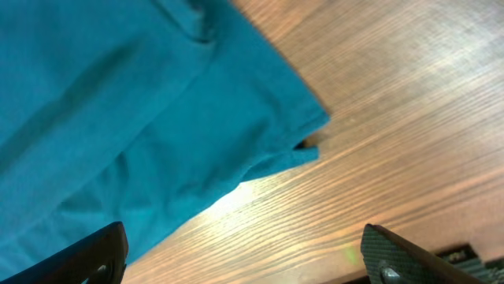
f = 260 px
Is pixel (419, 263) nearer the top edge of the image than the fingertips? No.
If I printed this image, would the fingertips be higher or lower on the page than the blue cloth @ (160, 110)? Lower.
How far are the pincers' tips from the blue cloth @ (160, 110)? 13.9 centimeters.
